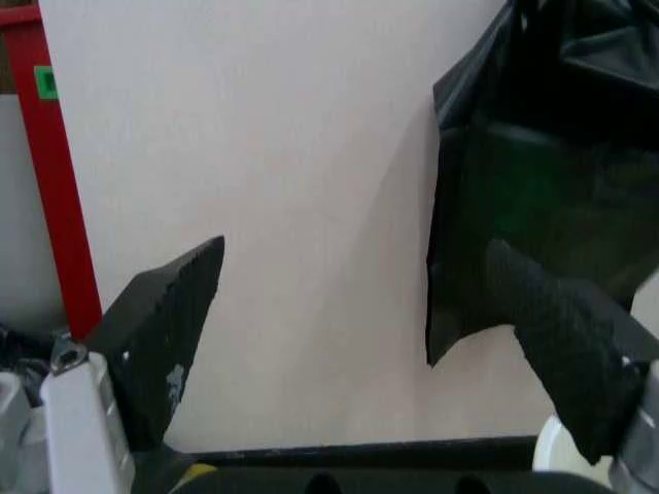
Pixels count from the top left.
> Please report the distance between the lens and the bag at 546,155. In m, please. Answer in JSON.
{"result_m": 0.388}
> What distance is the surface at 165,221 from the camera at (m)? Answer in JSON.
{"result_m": 0.470}
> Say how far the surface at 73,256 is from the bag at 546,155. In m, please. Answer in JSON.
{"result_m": 0.802}
